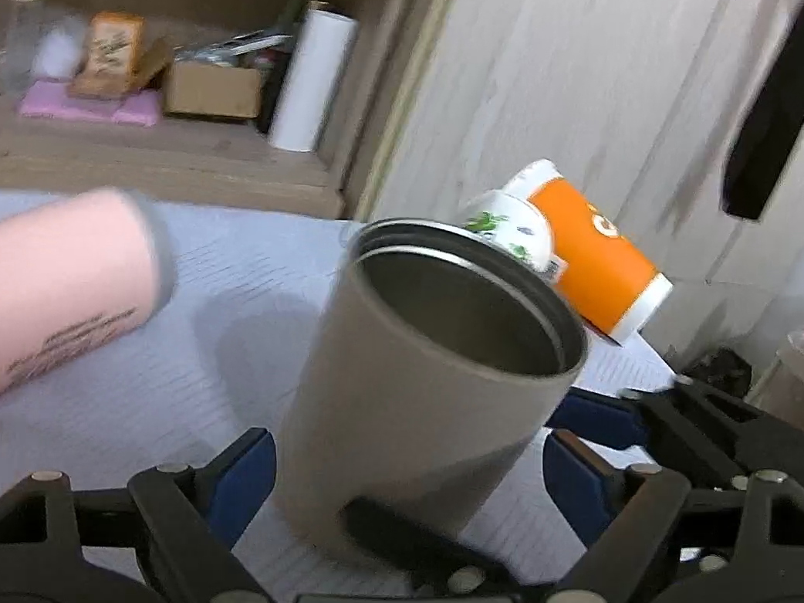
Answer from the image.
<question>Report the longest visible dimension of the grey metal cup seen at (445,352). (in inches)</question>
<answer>4.6in.</answer>
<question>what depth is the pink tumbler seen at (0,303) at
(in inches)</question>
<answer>6.3in.</answer>
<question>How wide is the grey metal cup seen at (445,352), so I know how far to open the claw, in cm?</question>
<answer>6.4cm.</answer>
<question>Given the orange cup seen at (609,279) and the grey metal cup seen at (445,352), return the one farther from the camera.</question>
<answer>The orange cup.</answer>
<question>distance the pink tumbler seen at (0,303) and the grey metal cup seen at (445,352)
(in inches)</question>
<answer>5.9in.</answer>
